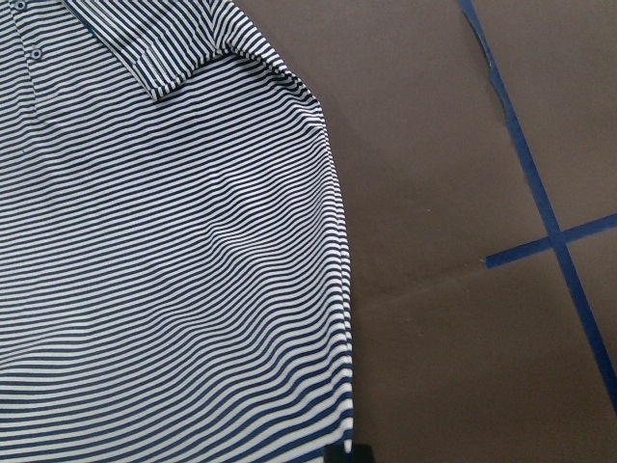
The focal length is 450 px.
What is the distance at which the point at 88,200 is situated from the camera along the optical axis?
15.74 inches

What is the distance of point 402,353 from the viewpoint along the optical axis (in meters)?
0.378

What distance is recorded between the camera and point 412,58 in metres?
0.404

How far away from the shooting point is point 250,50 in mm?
381

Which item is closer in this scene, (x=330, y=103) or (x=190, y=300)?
(x=190, y=300)

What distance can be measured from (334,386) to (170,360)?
13.7 cm

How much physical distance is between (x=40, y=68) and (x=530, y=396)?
0.518 metres

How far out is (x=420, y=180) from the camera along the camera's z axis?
39.2 centimetres

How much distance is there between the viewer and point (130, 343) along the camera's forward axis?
1.150ft

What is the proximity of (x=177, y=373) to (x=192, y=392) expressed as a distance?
0.020 m

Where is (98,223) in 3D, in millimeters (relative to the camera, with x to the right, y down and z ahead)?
(-187, -6, 395)

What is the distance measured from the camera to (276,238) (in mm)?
358

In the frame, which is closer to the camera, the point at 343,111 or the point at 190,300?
the point at 190,300

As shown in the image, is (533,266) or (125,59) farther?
(125,59)

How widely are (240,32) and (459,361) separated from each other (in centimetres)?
33.4

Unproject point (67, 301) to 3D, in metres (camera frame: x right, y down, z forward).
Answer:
(-0.209, 0.061, 0.383)

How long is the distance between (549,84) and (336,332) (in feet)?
0.935

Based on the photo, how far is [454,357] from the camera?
374 mm

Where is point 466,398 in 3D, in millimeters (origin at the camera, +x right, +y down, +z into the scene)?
(129, 139, 368)

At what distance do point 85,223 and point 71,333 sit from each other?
0.316 ft

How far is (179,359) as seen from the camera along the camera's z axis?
334mm
